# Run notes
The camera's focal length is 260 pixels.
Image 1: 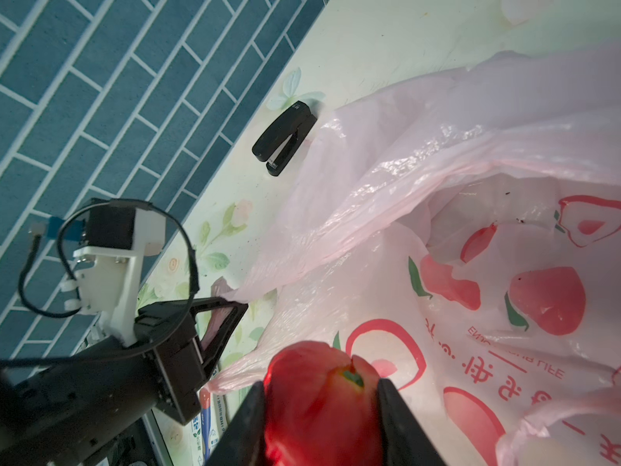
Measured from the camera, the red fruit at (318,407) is seventy-five millimetres away.
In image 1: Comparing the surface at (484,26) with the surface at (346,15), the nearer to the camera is the surface at (484,26).
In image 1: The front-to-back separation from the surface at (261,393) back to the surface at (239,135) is four hundred forty-nine millimetres.
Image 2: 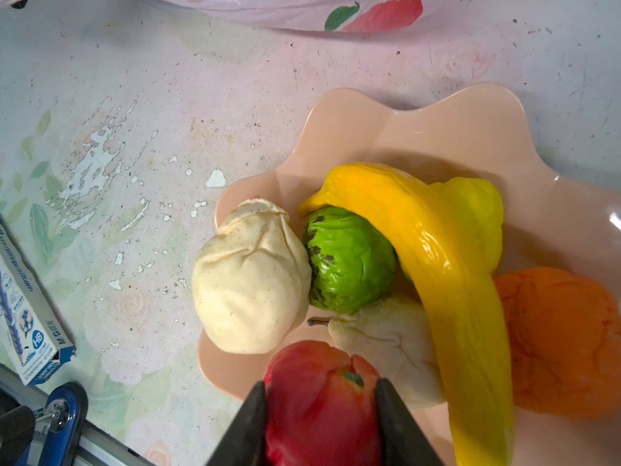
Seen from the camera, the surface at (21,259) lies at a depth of two hundred ninety-six millimetres.
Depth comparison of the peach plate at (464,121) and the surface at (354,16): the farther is the surface at (354,16).
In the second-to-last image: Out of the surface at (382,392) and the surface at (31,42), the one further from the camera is the surface at (31,42).
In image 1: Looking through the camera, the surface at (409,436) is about sixty-four millimetres away.
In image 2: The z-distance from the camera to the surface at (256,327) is one hundred twenty-nine millimetres.
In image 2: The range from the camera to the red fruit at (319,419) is seventy-three millimetres.
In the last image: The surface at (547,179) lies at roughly one hundred fifty-five millimetres from the camera.
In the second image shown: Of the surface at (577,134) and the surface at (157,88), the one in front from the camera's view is the surface at (577,134).
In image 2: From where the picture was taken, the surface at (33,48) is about three hundred forty-three millimetres away.
